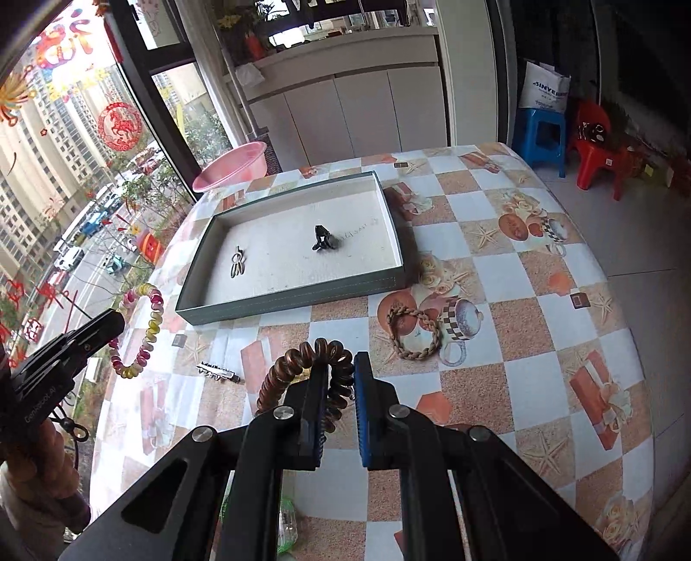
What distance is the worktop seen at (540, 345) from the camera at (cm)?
The estimated depth of the worktop seen at (540, 345) from the camera is 20.0 cm.
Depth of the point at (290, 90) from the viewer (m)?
In this image, the depth of the point at (290, 90) is roughly 1.122 m.
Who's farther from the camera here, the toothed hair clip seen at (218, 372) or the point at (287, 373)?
Of the pair the toothed hair clip seen at (218, 372) and the point at (287, 373), the one farther out is the toothed hair clip seen at (218, 372).
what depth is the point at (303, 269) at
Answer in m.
In camera coordinates, the point at (303, 269) has a depth of 0.331 m.
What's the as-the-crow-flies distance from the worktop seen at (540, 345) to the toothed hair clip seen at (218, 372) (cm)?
The distance from the worktop seen at (540, 345) to the toothed hair clip seen at (218, 372) is 34.0 cm.
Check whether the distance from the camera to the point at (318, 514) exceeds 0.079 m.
Yep
